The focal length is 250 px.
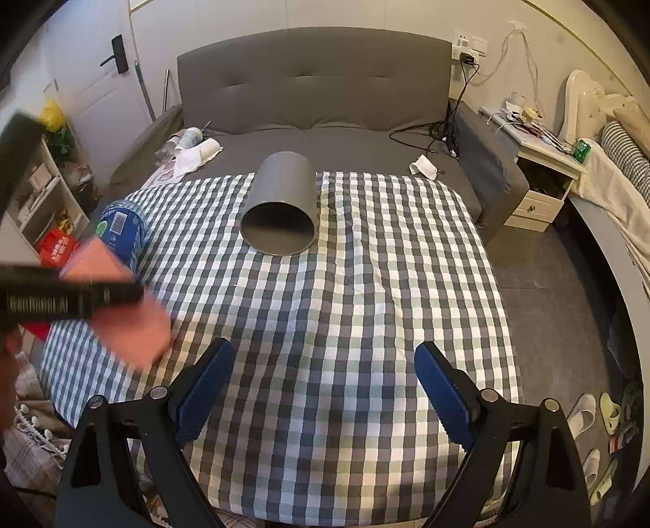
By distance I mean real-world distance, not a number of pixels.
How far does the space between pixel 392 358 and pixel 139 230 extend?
1.028 feet

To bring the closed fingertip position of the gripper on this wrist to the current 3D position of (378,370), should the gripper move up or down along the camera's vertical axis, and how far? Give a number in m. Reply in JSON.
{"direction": "down", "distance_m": 0.039}

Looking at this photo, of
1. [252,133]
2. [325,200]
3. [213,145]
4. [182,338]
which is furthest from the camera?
[252,133]

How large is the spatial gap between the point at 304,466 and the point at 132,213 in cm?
32.5

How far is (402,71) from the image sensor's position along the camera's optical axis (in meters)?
0.697

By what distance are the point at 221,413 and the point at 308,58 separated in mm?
1076

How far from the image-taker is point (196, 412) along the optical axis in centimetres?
6.8

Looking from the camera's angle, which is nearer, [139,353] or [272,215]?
[139,353]

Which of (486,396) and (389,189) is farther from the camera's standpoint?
(389,189)

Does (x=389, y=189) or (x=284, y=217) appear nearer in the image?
(x=284, y=217)

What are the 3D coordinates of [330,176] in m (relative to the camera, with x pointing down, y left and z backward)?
(-0.132, -0.008, -0.326)

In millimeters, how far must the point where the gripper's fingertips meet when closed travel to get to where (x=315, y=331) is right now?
73

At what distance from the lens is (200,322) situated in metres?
0.209

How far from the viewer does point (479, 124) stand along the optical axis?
2.162 ft

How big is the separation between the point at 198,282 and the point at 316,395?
0.529 feet

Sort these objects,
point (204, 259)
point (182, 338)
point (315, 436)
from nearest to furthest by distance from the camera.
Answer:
point (315, 436), point (182, 338), point (204, 259)

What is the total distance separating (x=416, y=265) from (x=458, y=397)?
0.185 metres

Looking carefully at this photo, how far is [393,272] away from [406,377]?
0.333 ft

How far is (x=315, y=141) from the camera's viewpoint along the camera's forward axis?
825 mm

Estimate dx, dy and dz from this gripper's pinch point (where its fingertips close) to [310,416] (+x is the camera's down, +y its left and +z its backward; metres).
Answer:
(0.069, 0.012, -0.034)

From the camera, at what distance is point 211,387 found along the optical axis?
0.267 ft

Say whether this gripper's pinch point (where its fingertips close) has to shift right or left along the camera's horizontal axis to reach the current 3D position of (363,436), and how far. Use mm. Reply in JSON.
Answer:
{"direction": "right", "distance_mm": 27}

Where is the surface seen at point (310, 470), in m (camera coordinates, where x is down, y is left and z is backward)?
(0.141, 0.011, -0.138)

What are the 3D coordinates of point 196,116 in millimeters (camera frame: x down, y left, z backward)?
(-715, 589, -865)

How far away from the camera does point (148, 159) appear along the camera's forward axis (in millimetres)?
752

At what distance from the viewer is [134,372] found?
175 mm

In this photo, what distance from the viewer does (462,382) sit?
0.243 feet
